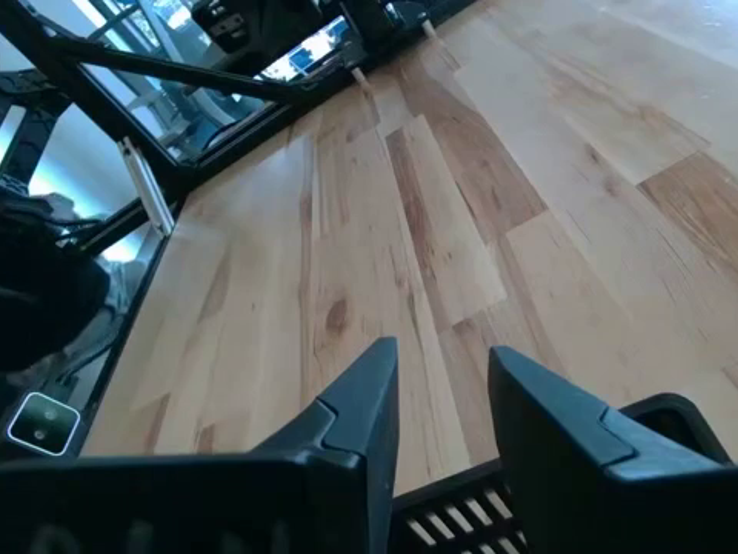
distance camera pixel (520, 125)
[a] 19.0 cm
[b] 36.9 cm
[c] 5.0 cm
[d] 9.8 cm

b

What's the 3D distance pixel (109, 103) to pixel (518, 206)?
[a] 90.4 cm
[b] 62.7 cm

b

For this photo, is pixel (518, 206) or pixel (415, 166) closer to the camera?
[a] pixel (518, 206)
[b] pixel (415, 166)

a

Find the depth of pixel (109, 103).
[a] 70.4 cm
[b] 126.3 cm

a

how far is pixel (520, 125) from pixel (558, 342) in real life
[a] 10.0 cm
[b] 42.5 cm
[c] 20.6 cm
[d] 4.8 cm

c

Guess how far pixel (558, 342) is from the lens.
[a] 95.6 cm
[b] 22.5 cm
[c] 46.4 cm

b

